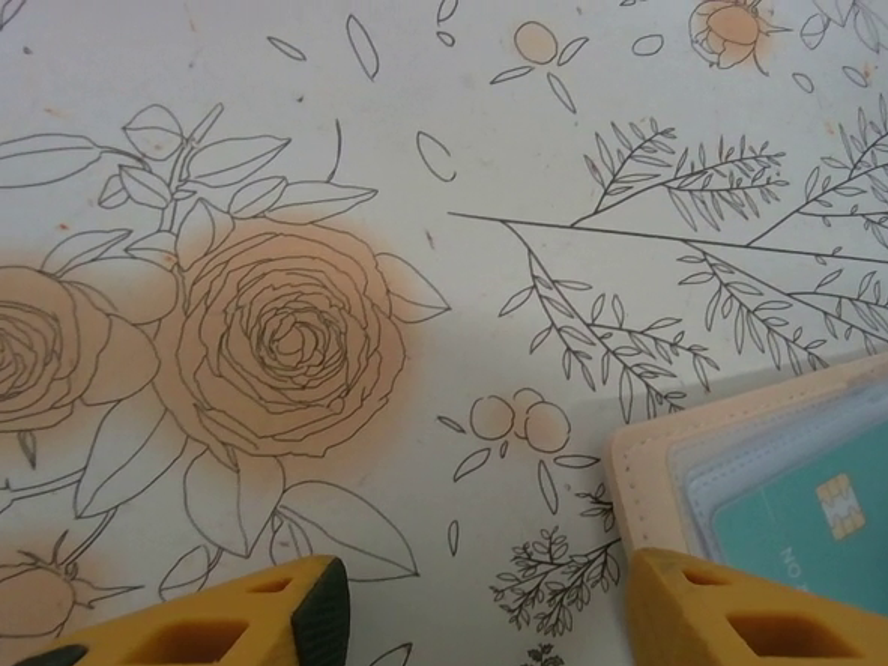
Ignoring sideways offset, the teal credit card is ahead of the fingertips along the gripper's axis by 2 cm.
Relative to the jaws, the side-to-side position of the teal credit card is 7 cm to the right.
